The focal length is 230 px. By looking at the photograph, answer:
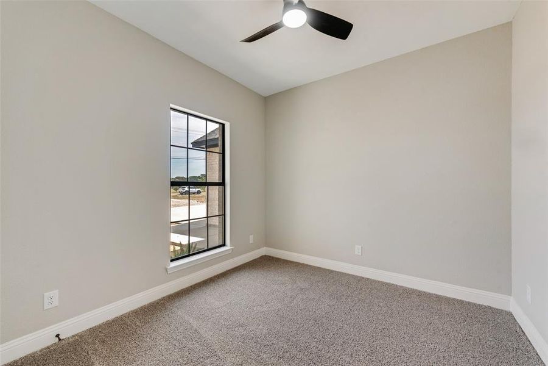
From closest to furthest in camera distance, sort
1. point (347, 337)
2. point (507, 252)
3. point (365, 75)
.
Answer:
point (347, 337)
point (507, 252)
point (365, 75)

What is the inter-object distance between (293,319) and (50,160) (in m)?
2.23

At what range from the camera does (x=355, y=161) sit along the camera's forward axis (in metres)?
2.95

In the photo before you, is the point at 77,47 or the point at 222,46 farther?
the point at 222,46

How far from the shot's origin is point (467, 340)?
172 centimetres

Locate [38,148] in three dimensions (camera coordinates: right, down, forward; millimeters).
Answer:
(-1638, -239, 1631)

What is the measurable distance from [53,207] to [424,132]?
3.38 meters

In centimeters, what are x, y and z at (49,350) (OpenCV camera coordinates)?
(-154, 114, 160)

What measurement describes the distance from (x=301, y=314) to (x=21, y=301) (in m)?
2.01

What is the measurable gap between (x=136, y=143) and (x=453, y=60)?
10.5ft

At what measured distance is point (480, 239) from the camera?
7.31 feet

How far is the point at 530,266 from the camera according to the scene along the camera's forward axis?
5.70 ft

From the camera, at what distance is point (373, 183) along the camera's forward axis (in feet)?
9.23

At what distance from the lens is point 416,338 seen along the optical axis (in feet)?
5.71

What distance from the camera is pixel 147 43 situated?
7.43 feet

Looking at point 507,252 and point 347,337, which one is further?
point 507,252

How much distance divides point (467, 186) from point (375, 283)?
4.56ft

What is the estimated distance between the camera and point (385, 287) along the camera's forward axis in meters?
2.58

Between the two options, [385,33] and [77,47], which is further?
[385,33]

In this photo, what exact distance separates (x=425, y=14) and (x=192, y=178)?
2.78 meters

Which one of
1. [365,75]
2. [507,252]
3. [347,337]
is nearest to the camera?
[347,337]

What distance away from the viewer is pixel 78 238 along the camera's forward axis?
1.82 metres

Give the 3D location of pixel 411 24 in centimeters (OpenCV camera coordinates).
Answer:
(125, -144, 213)
